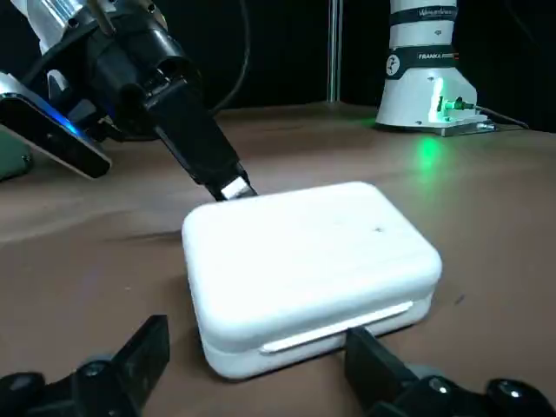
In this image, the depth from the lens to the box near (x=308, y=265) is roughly 13.9 cm.
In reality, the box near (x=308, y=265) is 10.6 cm wide.
